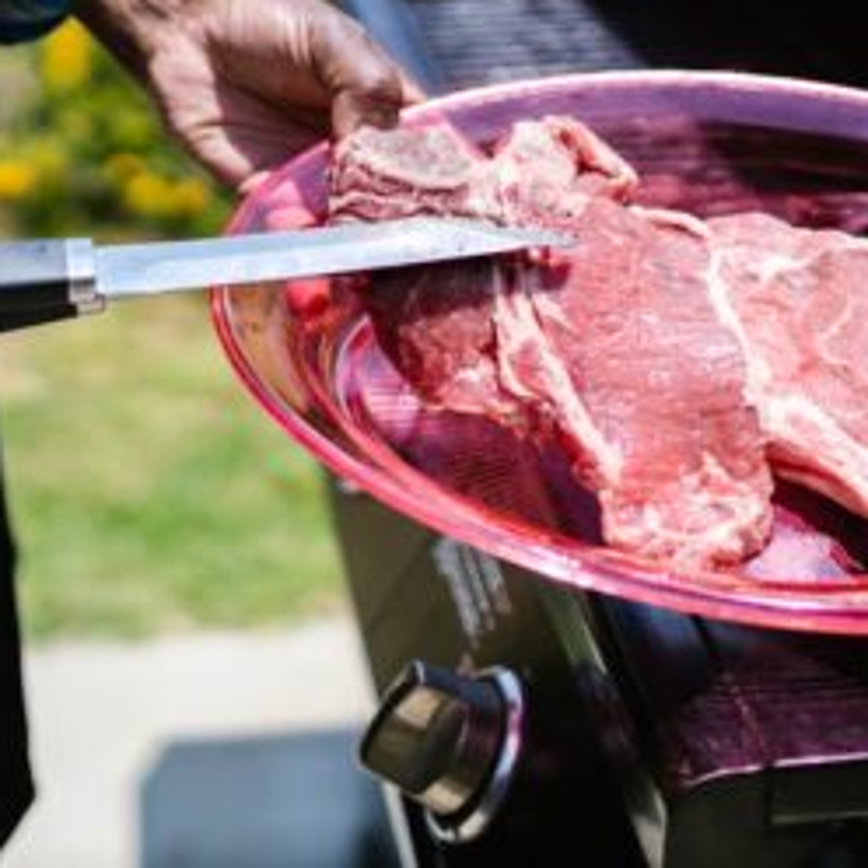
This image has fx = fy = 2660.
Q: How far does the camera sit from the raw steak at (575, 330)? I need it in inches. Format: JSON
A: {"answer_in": 40.1}
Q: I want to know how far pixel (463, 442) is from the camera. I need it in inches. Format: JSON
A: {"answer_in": 40.0}
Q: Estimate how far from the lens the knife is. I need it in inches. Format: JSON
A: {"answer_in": 38.4}
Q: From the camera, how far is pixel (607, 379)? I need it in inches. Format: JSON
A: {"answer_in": 39.5}
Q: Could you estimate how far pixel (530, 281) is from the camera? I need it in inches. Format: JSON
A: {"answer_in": 40.6}
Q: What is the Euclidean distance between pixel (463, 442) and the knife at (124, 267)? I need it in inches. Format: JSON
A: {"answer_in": 5.8}
